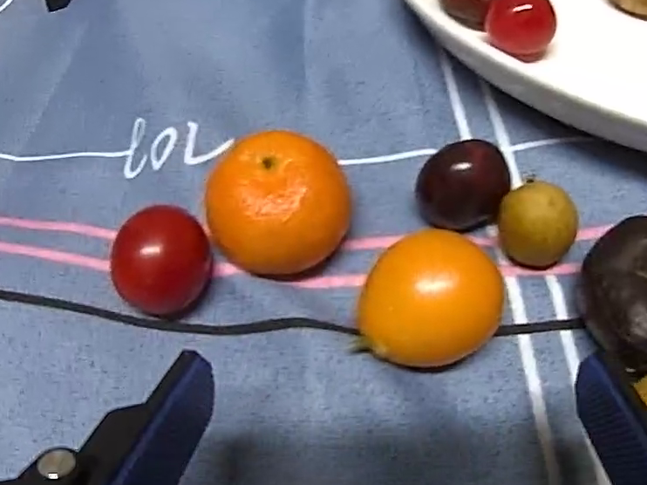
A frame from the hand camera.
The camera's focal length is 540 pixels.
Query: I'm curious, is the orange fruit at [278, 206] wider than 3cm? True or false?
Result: True
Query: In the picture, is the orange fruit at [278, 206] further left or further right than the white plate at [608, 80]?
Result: Left
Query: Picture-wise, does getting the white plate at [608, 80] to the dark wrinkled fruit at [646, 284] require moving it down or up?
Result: Down
